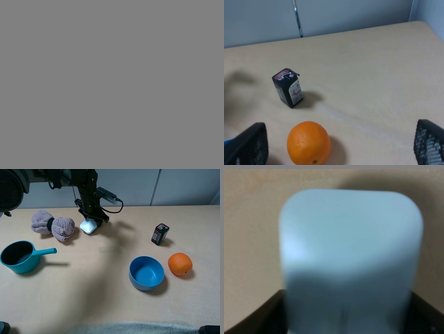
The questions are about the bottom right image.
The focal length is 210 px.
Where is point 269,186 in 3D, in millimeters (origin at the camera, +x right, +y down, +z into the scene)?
(-39, -39, 130)

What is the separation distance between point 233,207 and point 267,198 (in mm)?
24

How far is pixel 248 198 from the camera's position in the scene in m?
0.133

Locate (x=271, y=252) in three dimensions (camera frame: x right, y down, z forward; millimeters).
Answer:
(-39, 2, 133)

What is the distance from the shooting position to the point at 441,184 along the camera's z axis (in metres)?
0.115

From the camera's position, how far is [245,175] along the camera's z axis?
5.19 inches

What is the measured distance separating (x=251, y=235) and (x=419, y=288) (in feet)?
0.347

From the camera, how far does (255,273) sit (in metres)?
0.135

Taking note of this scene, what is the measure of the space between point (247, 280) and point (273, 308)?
6.0cm

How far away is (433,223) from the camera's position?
117mm

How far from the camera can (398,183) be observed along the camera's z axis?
11.8 centimetres

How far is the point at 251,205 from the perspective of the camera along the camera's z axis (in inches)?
5.21

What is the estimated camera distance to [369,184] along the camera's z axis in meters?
0.121

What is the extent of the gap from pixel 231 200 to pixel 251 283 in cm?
5.4

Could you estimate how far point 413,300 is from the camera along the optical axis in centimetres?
9.4

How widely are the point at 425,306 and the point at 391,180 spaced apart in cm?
7.0

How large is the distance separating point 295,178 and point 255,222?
0.120ft

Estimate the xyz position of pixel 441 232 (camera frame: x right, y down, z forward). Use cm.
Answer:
(5.9, -0.9, 11.6)
